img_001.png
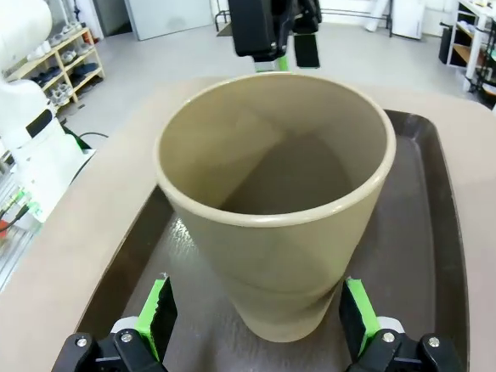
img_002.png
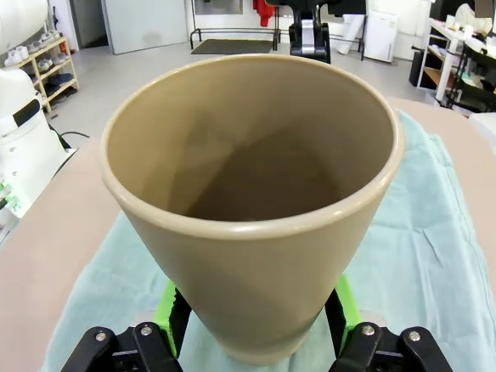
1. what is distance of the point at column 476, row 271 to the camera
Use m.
0.212
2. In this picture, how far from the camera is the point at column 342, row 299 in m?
0.107
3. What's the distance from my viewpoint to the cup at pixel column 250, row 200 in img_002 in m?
0.141
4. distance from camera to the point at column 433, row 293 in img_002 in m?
0.189
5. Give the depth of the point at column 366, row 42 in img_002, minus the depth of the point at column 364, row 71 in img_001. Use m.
0.717
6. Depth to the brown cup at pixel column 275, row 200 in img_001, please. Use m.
0.150
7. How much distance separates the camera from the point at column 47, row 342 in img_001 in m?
0.214
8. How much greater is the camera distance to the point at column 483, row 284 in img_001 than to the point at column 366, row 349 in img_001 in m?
0.119
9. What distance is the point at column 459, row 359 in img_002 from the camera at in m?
0.146
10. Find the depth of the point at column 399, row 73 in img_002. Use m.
2.891
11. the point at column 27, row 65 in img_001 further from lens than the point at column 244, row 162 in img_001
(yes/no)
Yes
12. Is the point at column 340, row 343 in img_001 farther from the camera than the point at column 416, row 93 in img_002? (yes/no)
No
